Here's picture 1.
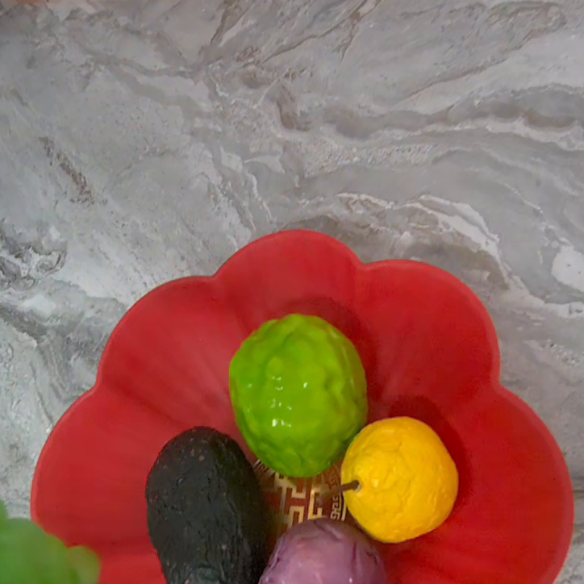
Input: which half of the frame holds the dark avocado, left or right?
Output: Left
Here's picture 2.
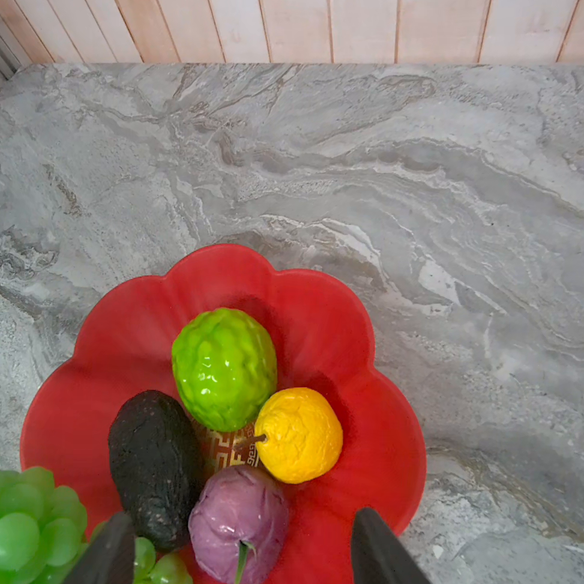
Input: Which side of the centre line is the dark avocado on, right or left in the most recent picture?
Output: Left
